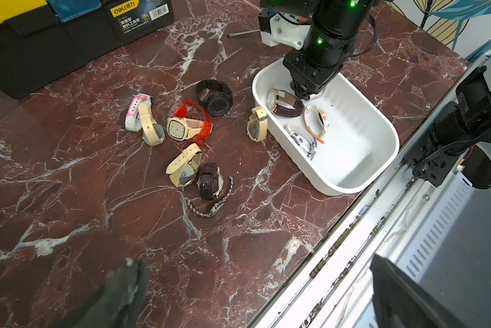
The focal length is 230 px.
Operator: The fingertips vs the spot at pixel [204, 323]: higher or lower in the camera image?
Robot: Higher.
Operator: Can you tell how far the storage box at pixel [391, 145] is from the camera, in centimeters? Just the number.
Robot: 38.5
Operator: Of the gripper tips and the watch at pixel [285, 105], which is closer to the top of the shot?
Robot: The watch at pixel [285, 105].
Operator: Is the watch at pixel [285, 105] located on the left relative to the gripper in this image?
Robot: No.
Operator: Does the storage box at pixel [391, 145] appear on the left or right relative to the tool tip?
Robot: right
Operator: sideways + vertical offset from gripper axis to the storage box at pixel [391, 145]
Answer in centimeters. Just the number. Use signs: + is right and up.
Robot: (22.0, -9.8)
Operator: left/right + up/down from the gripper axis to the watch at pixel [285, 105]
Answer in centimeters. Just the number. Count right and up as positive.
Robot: (5.4, -6.9)
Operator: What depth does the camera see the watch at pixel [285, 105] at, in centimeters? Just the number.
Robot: 45.9
